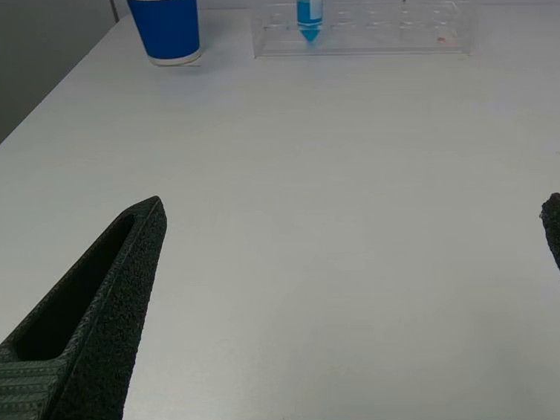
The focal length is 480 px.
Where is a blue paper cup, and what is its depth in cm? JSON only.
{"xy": [166, 33], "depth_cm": 49.9}
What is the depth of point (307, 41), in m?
0.543
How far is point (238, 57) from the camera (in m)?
0.536
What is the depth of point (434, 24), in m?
0.538
